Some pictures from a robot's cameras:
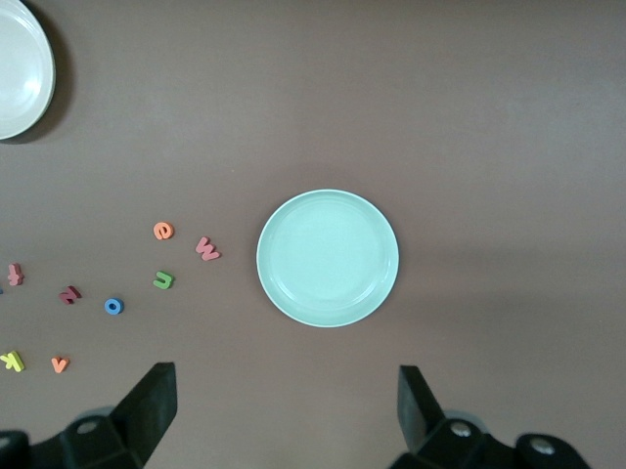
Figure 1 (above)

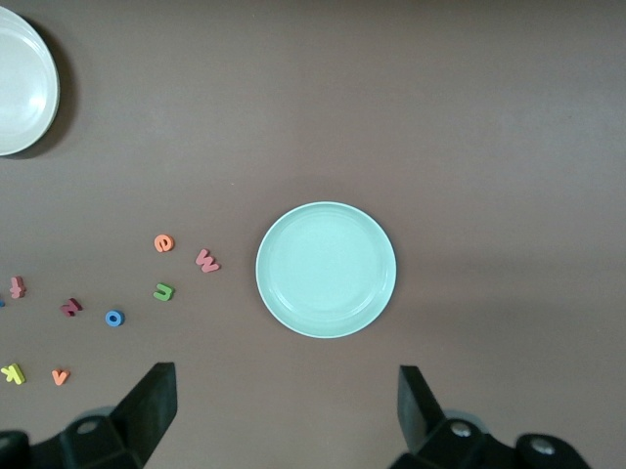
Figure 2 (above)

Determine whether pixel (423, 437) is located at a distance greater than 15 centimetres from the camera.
no
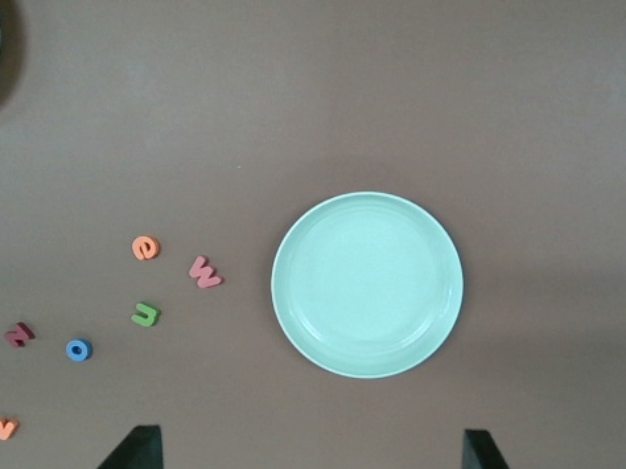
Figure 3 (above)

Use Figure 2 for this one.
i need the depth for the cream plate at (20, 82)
53.0 centimetres
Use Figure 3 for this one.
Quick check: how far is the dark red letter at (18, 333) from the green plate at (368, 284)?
40.1 centimetres
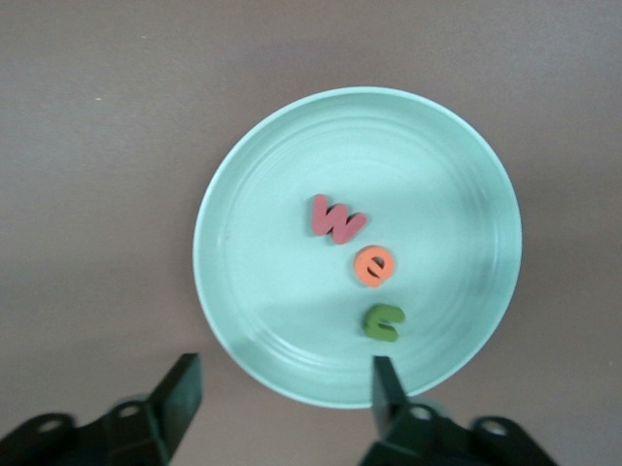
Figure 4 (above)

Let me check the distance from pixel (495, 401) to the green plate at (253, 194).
23.4 centimetres
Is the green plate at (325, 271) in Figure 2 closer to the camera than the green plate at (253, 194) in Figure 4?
no
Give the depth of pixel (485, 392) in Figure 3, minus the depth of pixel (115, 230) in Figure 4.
31.3 centimetres
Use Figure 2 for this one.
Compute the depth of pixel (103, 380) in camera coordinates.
60.2 centimetres
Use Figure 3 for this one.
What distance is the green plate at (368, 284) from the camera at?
54.5 centimetres
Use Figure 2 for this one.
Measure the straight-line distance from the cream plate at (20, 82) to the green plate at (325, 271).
50.9 centimetres
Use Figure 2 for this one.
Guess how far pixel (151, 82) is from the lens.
53.1 centimetres
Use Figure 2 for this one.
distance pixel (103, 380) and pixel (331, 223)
44.5 centimetres
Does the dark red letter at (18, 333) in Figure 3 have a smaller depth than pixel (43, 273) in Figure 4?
no
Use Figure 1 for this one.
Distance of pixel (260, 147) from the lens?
53.1 centimetres
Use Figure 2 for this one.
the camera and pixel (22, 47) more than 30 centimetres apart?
yes
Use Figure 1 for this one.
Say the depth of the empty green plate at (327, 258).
54.9 centimetres
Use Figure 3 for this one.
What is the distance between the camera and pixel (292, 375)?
57.5 centimetres
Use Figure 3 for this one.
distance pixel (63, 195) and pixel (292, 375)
31.9 centimetres
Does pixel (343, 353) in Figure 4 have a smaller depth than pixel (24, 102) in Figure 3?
yes
